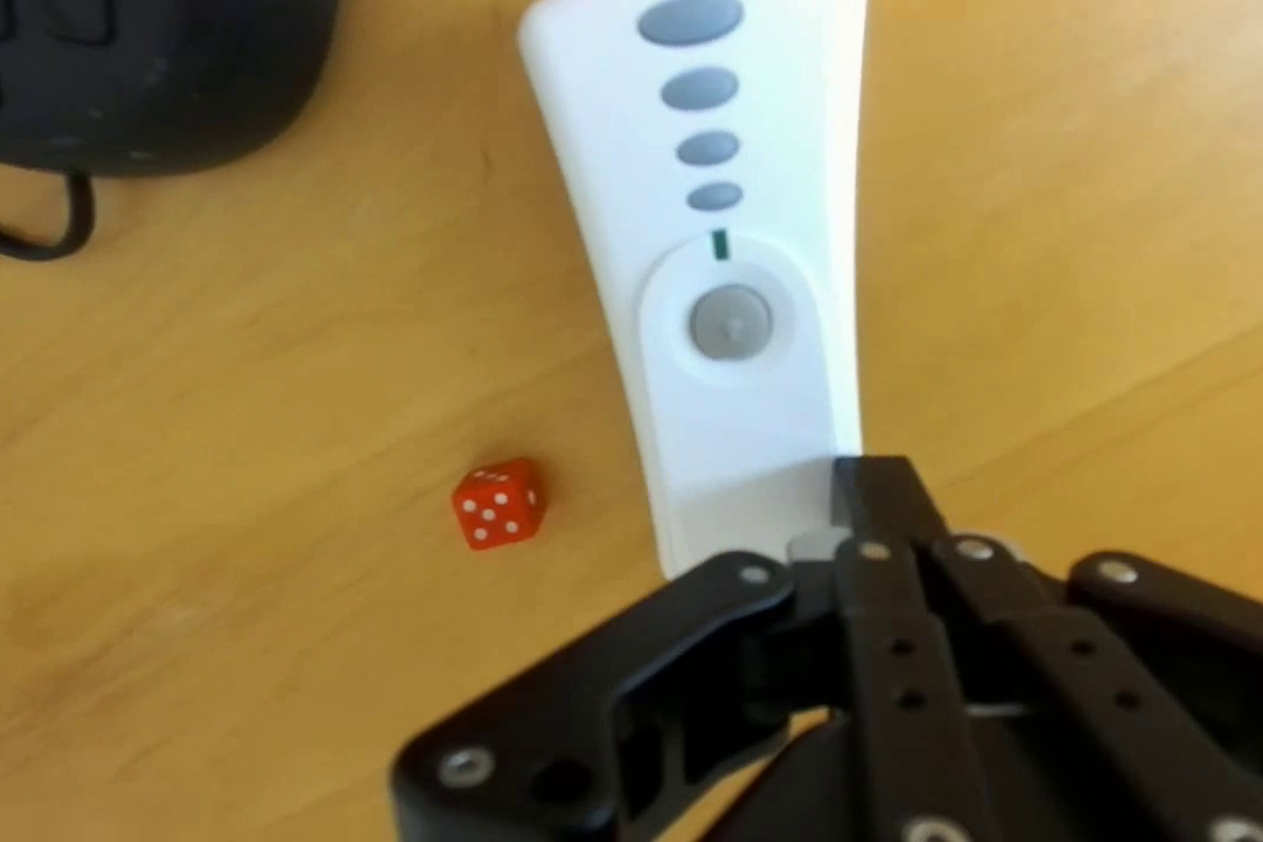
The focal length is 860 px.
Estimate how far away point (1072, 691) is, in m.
0.089
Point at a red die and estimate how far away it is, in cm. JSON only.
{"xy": [499, 504], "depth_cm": 19.7}
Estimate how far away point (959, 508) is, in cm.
21.0
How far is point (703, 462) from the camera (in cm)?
17.3
